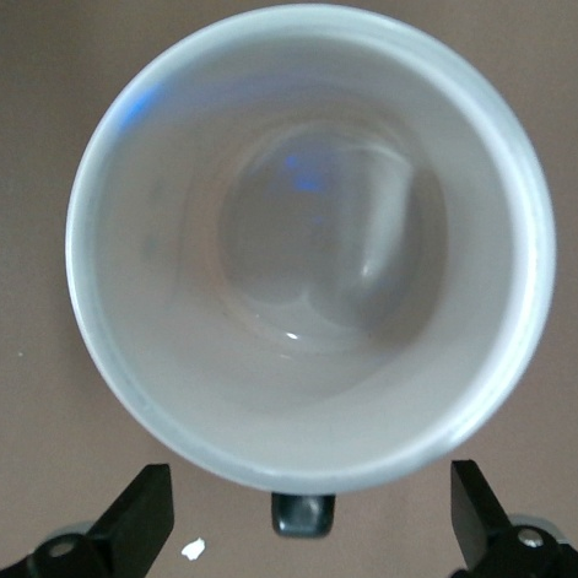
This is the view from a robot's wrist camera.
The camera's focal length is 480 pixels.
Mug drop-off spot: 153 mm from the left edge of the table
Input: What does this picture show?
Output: A white mug with a dark handle end is seen from above on a brown surface, with two black gripper fingers at the bottom edge.
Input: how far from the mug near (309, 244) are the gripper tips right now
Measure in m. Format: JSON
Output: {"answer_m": 0.080}
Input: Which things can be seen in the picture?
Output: White mug, two black gripper fingers, small white scrap, brown surface
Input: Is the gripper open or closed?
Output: The gripper is open.
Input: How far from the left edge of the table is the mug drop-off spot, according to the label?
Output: 153 mm
